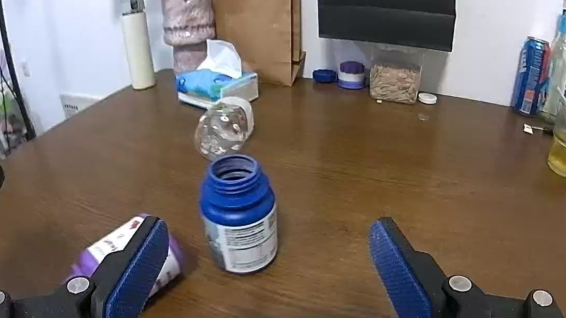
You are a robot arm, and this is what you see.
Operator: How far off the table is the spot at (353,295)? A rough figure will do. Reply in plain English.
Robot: Its height is 0 cm.
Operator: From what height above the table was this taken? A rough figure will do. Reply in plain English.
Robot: The camera is at 24 cm.
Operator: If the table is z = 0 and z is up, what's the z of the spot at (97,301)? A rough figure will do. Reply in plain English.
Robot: It's 17 cm up.
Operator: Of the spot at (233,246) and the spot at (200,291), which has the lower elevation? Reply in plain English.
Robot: It's the spot at (200,291).
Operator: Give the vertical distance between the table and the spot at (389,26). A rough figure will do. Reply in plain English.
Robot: Its height is 15 cm.
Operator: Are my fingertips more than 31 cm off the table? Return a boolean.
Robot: False.
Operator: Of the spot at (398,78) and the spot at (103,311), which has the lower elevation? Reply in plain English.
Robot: The spot at (398,78) is lower.
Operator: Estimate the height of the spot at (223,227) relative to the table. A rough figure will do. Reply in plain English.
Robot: Its height is 6 cm.
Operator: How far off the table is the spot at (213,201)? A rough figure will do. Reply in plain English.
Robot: It's 8 cm up.
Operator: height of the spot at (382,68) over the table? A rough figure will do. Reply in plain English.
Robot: It's 7 cm up.
